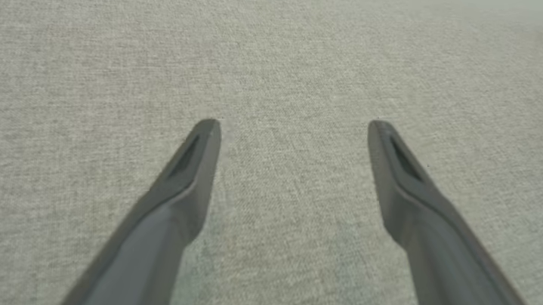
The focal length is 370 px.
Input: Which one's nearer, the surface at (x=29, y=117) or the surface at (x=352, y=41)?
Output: The surface at (x=29, y=117)
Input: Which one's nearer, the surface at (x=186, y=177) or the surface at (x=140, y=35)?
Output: The surface at (x=186, y=177)
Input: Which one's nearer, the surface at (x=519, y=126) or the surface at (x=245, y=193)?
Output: The surface at (x=245, y=193)
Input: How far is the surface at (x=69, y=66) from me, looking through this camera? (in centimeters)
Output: 16.0 cm
